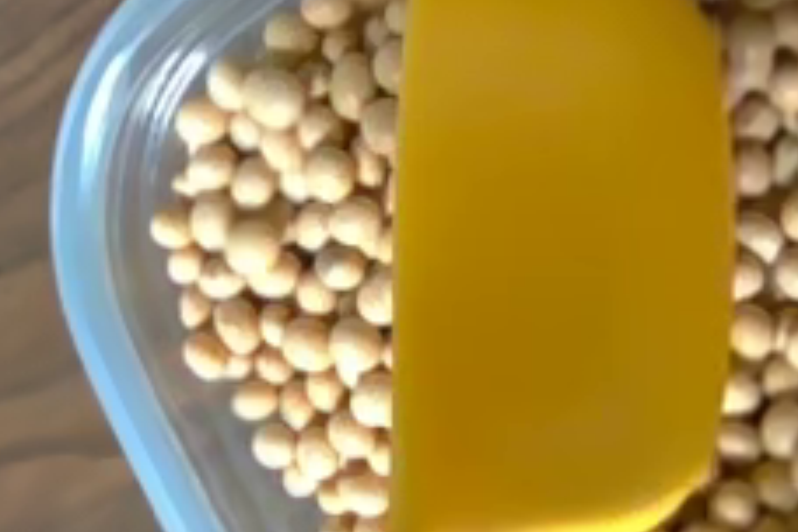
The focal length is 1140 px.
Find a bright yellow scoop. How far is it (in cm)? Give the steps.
Location: (561, 183)
Opposite edges: (397, 293), (730, 302)
Apparent span = sqrt((730 - 397)^2 + (302 - 293)^2) = 333 px
Physical span: about 3.2 cm
Distance = focal length * physical span / apparent span = 1140 * 3.2 / 333 = 11.0 cm
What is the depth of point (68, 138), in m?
0.137
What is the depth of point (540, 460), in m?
0.105
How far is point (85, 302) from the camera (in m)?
0.142
